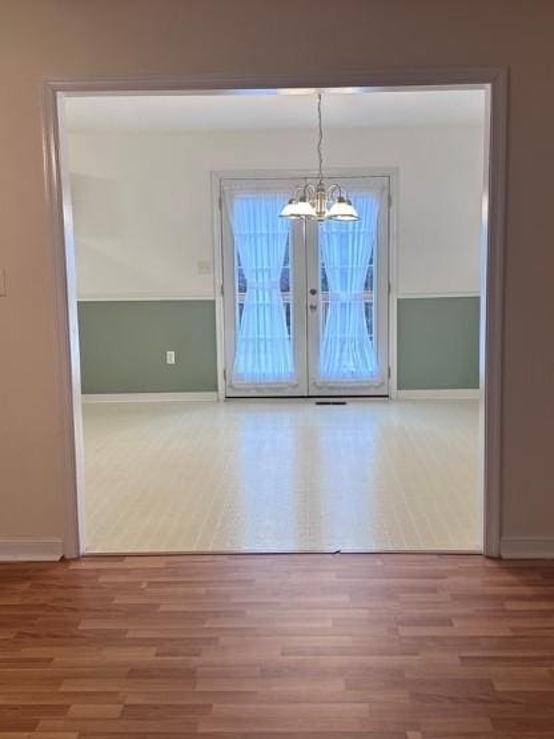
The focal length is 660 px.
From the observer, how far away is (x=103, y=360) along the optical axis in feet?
20.8

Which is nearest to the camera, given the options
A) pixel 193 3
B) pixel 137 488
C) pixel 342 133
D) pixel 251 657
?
pixel 251 657

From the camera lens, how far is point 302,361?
6.33 metres

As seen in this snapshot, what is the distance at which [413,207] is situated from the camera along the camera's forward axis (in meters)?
6.03

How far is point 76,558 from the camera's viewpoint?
3.02m

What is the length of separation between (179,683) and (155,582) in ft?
2.32

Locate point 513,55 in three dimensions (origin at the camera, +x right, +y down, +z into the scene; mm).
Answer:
(953, -1267, 2585)

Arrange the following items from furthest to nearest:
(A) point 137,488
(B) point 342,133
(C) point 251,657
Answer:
1. (B) point 342,133
2. (A) point 137,488
3. (C) point 251,657

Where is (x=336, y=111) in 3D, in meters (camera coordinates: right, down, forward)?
(0.47, -2.05, 5.14)

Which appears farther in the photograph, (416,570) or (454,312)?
(454,312)

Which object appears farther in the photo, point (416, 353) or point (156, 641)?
point (416, 353)

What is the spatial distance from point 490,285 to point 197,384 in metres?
4.01

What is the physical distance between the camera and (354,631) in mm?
2355

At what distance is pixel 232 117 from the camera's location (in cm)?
539

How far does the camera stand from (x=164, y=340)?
248 inches

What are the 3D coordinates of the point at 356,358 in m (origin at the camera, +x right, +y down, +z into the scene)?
(0.76, -0.11, 6.30)

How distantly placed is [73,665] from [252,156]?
15.8ft

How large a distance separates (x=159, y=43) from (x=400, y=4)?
99cm

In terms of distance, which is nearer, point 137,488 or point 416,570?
point 416,570

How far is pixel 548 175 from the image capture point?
2.65m

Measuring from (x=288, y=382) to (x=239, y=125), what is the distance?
2390mm

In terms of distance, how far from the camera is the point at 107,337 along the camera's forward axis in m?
6.31

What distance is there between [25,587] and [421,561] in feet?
5.42
